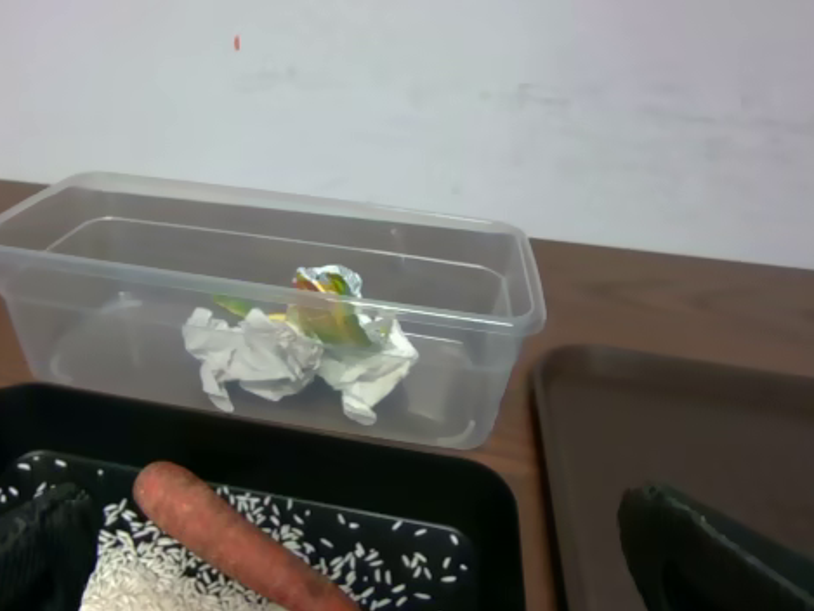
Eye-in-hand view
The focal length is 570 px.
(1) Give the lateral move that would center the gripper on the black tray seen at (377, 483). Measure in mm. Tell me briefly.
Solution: About 11 mm to the right.
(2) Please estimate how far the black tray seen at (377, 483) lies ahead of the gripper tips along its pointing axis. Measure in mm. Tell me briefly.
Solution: 147 mm forward.
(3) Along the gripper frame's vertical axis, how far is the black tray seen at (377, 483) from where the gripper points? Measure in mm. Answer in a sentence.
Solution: Shift 130 mm down.
